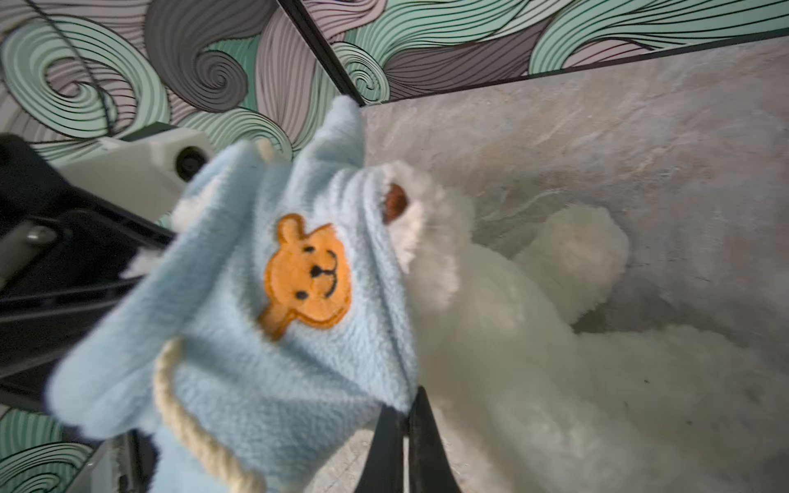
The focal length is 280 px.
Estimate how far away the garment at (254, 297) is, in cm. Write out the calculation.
Real span ≈ 8.1 cm
Edges: (177, 237), (399, 410)
Apparent span = √((399 − 177)² + (410 − 237)²) = 281 px
Depth = focal length × real span / apparent span = 280 × 8.1 / 281 = 8.1 cm
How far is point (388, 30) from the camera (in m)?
0.548
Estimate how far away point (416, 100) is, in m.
0.586
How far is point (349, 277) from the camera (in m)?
0.081
